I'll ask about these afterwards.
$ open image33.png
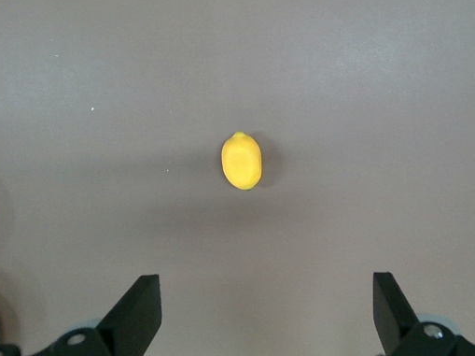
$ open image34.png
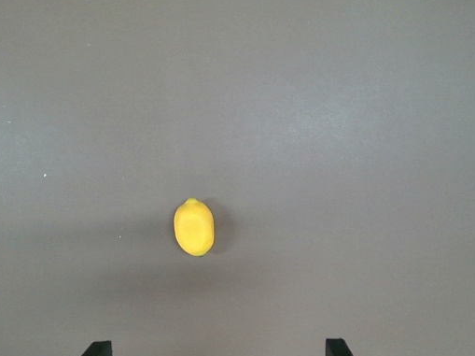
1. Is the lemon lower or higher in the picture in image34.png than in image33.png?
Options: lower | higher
lower
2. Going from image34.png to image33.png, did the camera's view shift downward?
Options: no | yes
yes
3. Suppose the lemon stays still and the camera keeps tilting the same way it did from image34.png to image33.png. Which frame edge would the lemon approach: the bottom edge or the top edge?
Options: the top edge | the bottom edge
the top edge
